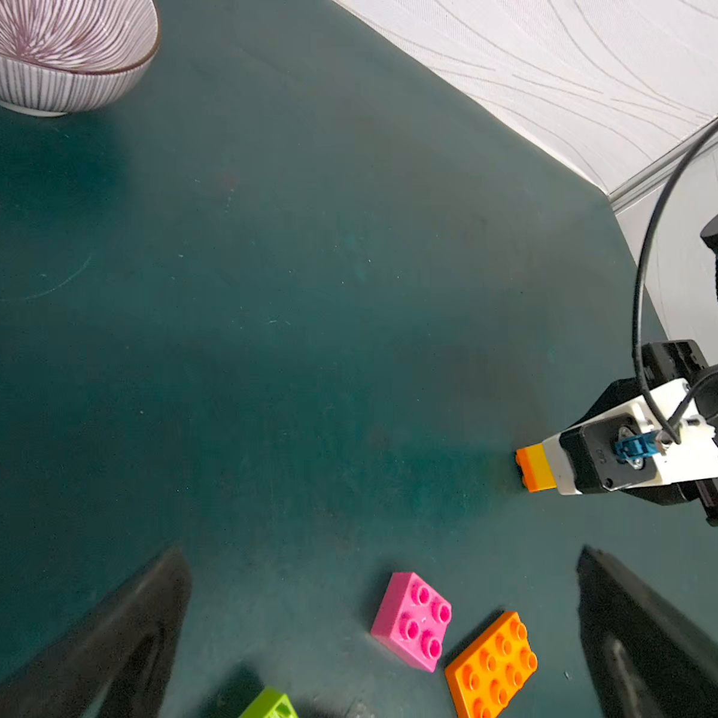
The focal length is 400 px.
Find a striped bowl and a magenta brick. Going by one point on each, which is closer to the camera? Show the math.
Striped bowl: pixel (28, 70), depth ~ 16.1 cm
Magenta brick: pixel (414, 614), depth ~ 20.6 cm
Comparison: 16.1 < 20.6
Closer to the camera: striped bowl
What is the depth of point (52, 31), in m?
0.217
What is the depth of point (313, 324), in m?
0.258
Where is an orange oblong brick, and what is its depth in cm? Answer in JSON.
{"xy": [495, 666], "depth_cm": 22.8}
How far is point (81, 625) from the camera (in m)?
0.070
